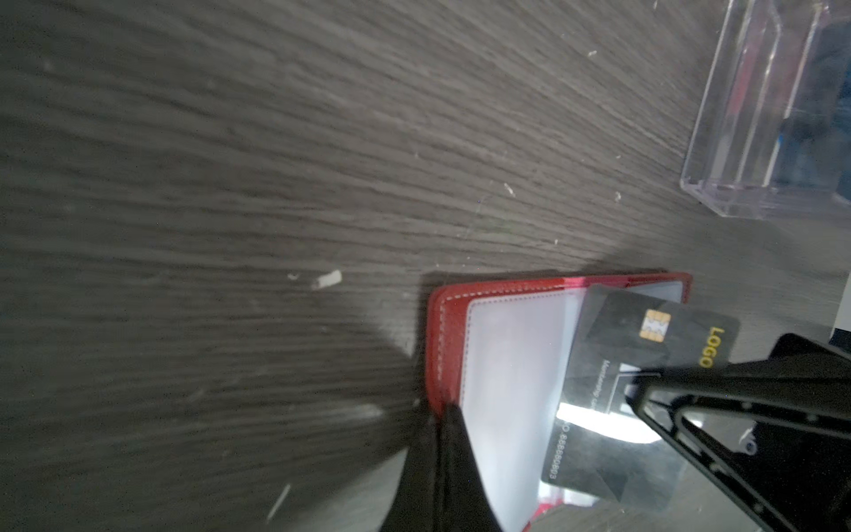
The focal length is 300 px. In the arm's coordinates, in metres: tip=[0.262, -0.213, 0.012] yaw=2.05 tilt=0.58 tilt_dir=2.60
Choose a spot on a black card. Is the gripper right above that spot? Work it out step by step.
Black card: at (610, 459)
Spot straight below the gripper: (424, 420)
Gap right in the picture ≈ 0.072 m
Gap up in the picture ≈ -0.029 m
Picture right, in the arm's axes = (cos(yaw), sin(yaw)) = (cos(2.05), sin(2.05)) = (-0.461, 0.887)
Picture up, in the arm's axes = (-sin(yaw), cos(yaw)) = (-0.887, -0.461)
Move = gap right · picture right + gap up · picture up = 0.072 · (-0.461, 0.887) + (-0.029) · (-0.887, -0.461) = (-0.007, 0.077) m
Goal = tip + move = (0.262, -0.213) + (-0.007, 0.077) = (0.255, -0.136) m
Distance to move = √((-0.007)² + 0.077²) = 0.077 m
Lined up (within 0.02 m)? 0.077 ≥ 0.02, so no
